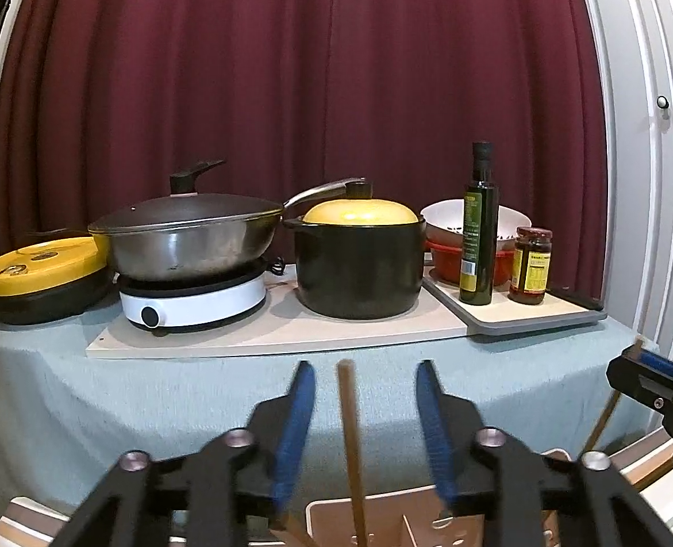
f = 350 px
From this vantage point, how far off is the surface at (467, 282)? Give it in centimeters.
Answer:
55.3
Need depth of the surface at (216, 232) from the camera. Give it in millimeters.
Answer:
440
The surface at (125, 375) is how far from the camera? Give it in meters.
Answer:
0.392
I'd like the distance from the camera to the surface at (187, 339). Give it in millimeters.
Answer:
466
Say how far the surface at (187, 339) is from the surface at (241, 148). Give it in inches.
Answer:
20.9
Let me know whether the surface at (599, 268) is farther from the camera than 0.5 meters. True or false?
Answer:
True
